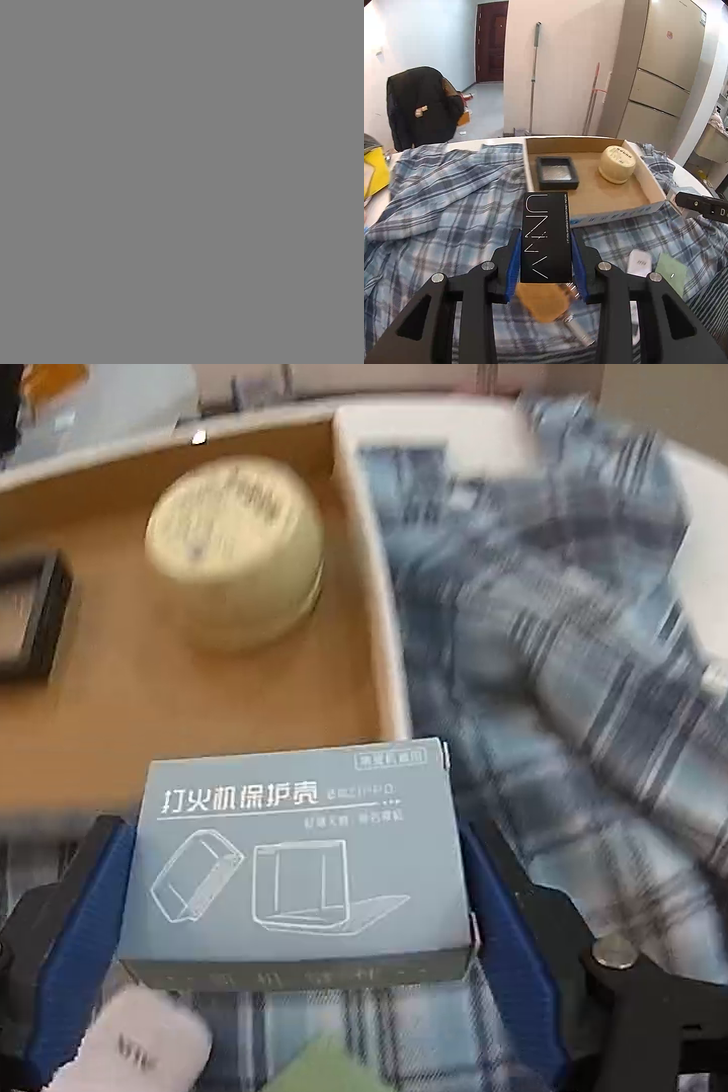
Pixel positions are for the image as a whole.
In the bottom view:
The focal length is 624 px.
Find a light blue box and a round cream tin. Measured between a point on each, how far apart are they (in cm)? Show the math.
Light blue box: at (296, 863), depth: about 11.0 cm
Round cream tin: at (235, 550), depth: about 23.5 cm
Difference in the image plane: about 8.4 cm
Depth difference = 23.5 - 11.0 = 12.5 cm
Distance = sqrt(difference in the image plane^2 + depth difference^2) = sqrt(8.4^2 + 12.5^2) = 15.1 cm
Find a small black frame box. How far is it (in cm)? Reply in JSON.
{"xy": [2, 621], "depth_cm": 30.2}
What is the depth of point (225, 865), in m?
0.111
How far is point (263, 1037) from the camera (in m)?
0.182
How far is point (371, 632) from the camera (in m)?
0.260
